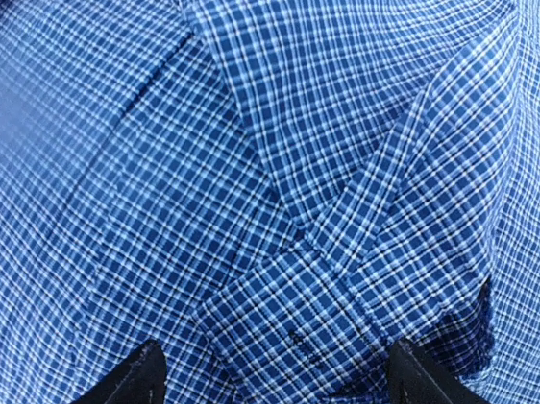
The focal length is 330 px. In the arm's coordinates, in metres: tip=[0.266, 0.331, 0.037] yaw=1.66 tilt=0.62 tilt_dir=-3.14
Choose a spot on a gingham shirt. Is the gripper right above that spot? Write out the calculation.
Gingham shirt: at (274, 168)
Going straight down, the gripper lands at: (274, 348)
Error right in the image ≈ 0.001 m
Error up in the image ≈ 0.065 m
Image right, in the arm's axes = (cos(yaw), sin(yaw)) = (cos(1.66), sin(1.66)) = (-0.089, 0.996)
Image up, in the arm's axes = (-sin(yaw), cos(yaw)) = (-0.996, -0.089)
Move = error right × image right + error up × image up = 0.001 × (-0.089, 0.996) + 0.065 × (-0.996, -0.089) = (-0.065, -0.005) m
Target = tip + move = (0.266, 0.331) + (-0.065, -0.005) = (0.201, 0.326) m
Length of the move = √((-0.065)² + (-0.005)²) = 0.065 m
Lined up (within 0.02 m)? 0.065 ≥ 0.02, so no
